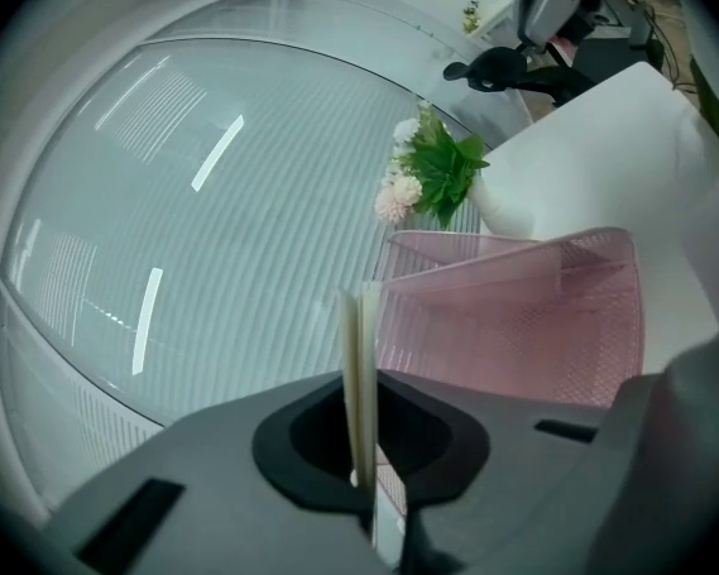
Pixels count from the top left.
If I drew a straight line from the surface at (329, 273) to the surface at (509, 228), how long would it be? 14.5 in
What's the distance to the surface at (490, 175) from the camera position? 18.2 in
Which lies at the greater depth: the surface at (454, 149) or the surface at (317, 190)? The surface at (317, 190)
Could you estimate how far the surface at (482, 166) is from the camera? 9.1 in
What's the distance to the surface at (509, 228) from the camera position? 12.1 in
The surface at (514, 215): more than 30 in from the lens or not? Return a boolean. False
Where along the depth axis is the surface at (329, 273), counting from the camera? 14.0 in
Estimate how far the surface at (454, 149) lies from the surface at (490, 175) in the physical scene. 14.9 in
